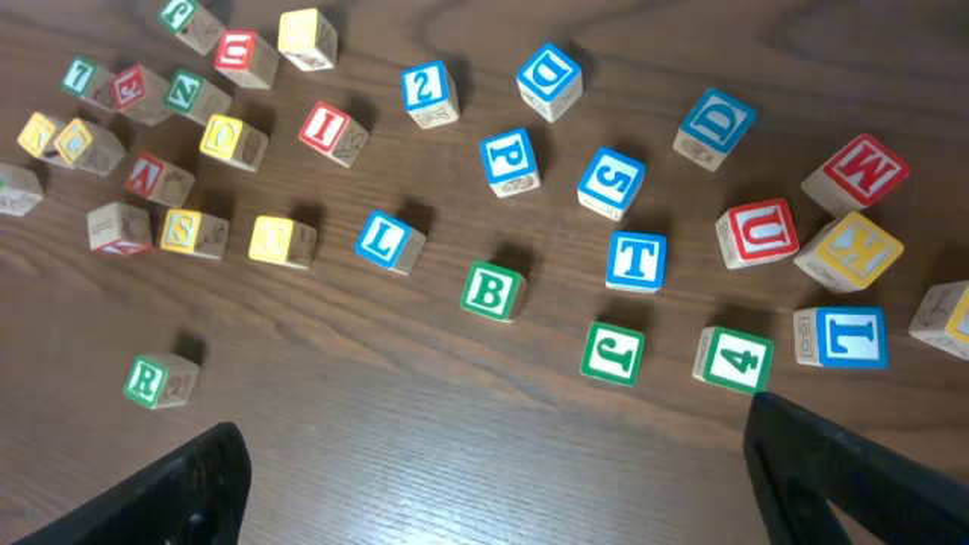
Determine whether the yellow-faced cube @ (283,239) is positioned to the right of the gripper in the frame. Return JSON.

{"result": false}

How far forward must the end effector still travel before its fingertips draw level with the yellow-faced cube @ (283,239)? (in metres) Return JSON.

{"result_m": 0.234}

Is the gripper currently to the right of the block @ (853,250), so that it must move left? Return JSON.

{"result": false}

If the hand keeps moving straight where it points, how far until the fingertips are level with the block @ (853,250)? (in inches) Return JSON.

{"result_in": 6.4}

